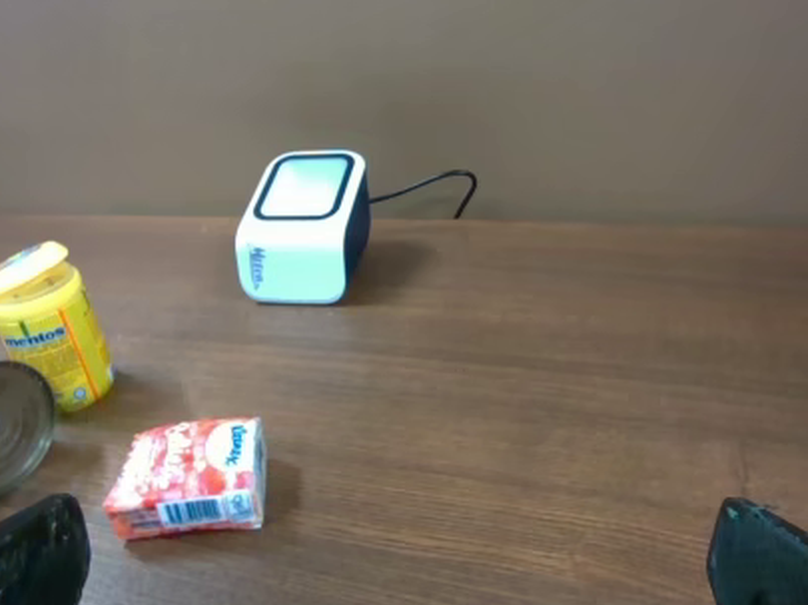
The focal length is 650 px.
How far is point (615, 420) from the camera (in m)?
0.366
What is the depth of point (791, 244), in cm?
52.8
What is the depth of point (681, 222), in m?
0.596
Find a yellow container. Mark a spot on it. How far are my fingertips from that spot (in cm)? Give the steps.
Where the fingertips would meet: pixel (397, 527), depth ≈ 9.5 cm
Yellow container: pixel (34, 300), depth ≈ 38.1 cm
Ahead = object depth - fingertip depth = 38.1 - 9.5 = 28.6 cm
Right of the fingertips ≈ -21.5 cm
Down from the fingertips ≈ -2.8 cm
Total distance = √(ahead² + right² + down²) = √(28.6² + (-21.5)² + (-2.8)²) = 35.9 cm
